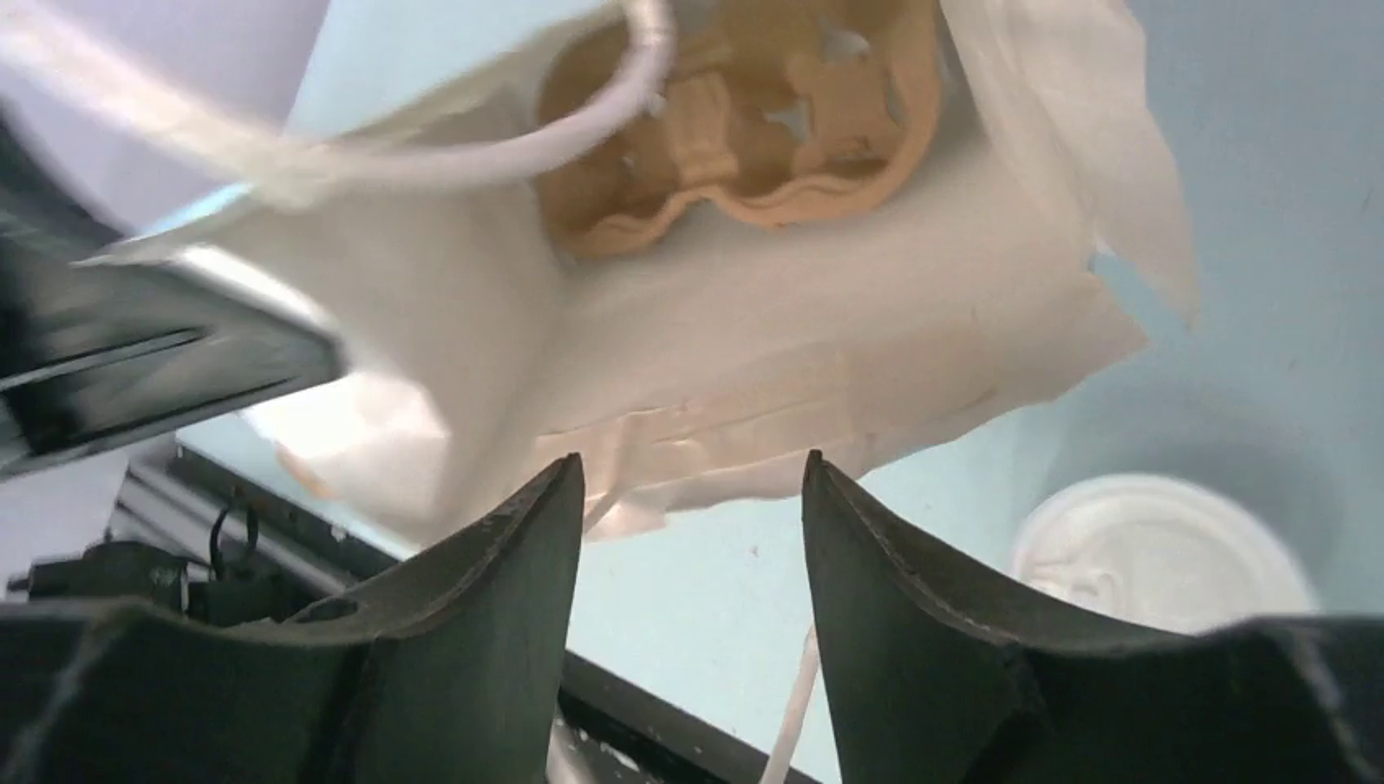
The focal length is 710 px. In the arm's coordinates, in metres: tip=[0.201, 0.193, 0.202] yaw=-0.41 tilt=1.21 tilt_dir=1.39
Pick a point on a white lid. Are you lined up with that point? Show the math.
White lid: pixel (1162, 559)
Going straight down, the gripper lands at: (917, 527)
Gap right in the picture ≈ 0.091 m
Gap up in the picture ≈ -0.015 m
Picture right, in the arm's axes = (cos(yaw), sin(yaw)) = (cos(-0.41), sin(-0.41)) = (0.917, -0.399)
Picture up, in the arm's axes = (-sin(yaw), cos(yaw)) = (0.399, 0.917)
Move = gap right × picture right + gap up × picture up = 0.091 × (0.917, -0.399) + (-0.015) × (0.399, 0.917) = (0.077, -0.050) m
New position = tip + move = (0.201, 0.193) + (0.077, -0.050) = (0.278, 0.143) m
Distance to move = √(0.077² + (-0.050)²) = 0.092 m
Lined up (within 0.02 m)? 0.092 ≥ 0.02, so no
